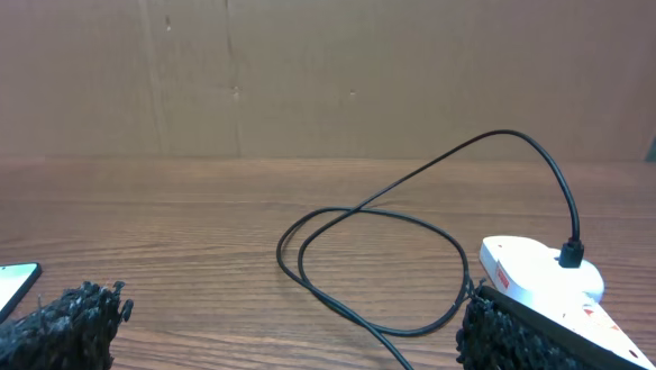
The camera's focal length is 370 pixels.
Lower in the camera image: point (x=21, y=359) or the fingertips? Point (x=21, y=359).
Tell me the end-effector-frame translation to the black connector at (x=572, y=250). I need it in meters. 0.229 m right, then 0.112 m down, then 0.173 m forward.
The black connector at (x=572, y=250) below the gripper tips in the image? No.
